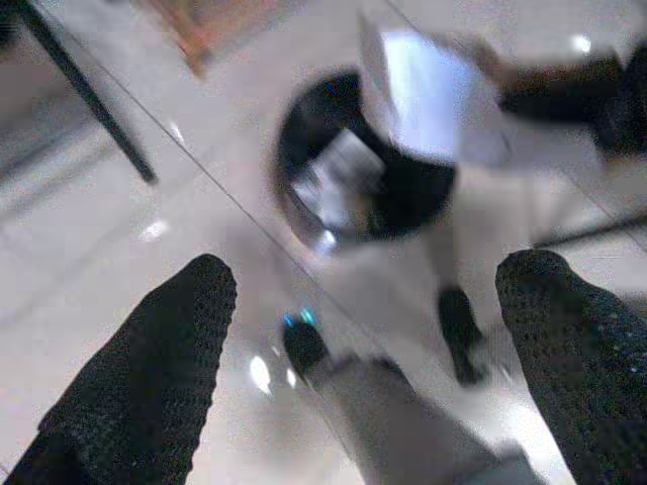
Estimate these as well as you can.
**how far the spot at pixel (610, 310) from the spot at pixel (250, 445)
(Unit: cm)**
Around 70.8 cm.

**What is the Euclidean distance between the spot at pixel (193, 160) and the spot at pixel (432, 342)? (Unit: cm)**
About 54.6 cm apart.

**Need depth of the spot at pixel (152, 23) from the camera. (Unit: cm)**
That's 75.7 cm.

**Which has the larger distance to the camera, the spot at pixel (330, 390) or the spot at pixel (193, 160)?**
The spot at pixel (193, 160), I'd say.

